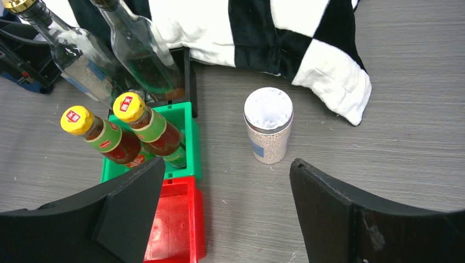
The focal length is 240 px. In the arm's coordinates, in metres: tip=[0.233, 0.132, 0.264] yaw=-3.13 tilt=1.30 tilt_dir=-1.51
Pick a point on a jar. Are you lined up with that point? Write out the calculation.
Jar: pixel (268, 109)
Going straight down, the gripper lands at: (255, 210)
Offset right in the picture ≈ 0.032 m
Offset up in the picture ≈ 0.094 m
Picture right, in the arm's axes = (cos(yaw), sin(yaw)) = (cos(-3.13), sin(-3.13)) = (-1.000, -0.012)
Picture up, in the arm's axes = (-sin(yaw), cos(yaw)) = (0.012, -1.000)
Move = offset right × picture right + offset up × picture up = 0.032 × (-1.000, -0.012) + 0.094 × (0.012, -1.000) = (-0.031, -0.094) m
Goal = tip + move = (0.233, 0.132) + (-0.031, -0.094) = (0.202, 0.038) m
Distance to move = √((-0.031)² + (-0.094)²) = 0.099 m
Lined up (within 0.02 m)? 0.099 ≥ 0.02, so no
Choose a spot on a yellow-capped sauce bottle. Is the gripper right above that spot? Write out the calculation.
Yellow-capped sauce bottle: pixel (115, 142)
Going straight down, the gripper lands at: (255, 210)
Offset right in the picture ≈ -0.165 m
Offset up in the picture ≈ 0.072 m
Picture right, in the arm's axes = (cos(yaw), sin(yaw)) = (cos(-3.13), sin(-3.13)) = (-1.000, -0.012)
Picture up, in the arm's axes = (-sin(yaw), cos(yaw)) = (0.012, -1.000)
Move = offset right × picture right + offset up × picture up = -0.165 × (-1.000, -0.012) + 0.072 × (0.012, -1.000) = (0.166, -0.070) m
Goal = tip + move = (0.233, 0.132) + (0.166, -0.070) = (0.399, 0.062) m
Distance to move = √(0.166² + (-0.070)²) = 0.180 m
Lined up (within 0.02 m)? 0.180 ≥ 0.02, so no
